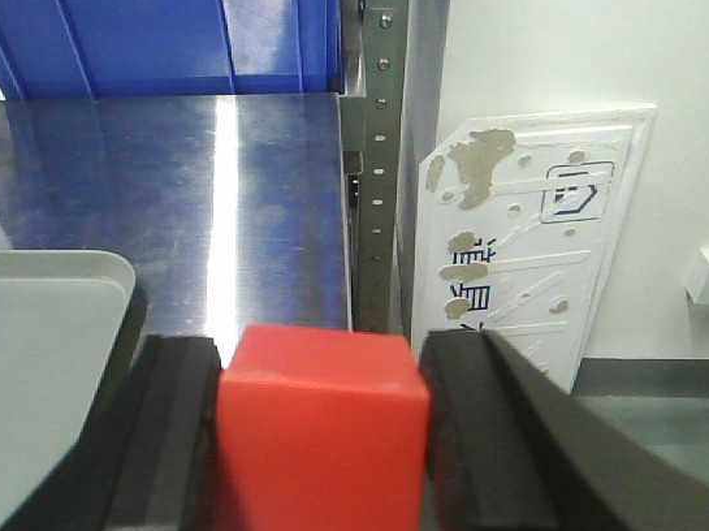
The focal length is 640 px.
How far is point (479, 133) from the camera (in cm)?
87.1
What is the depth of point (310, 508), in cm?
9.8
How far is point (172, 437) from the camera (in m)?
0.084
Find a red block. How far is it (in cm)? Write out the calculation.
Location: (321, 409)
Endpoints: (217, 430), (426, 430)
Span in the image = 426 - 217 = 209 px
Real span ≈ 3.1 cm
Depth = focal length * real span / span in the image = 640 * 3.1 / 209 = 9.5 cm
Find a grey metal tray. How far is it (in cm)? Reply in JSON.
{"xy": [12, 331], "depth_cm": 37.5}
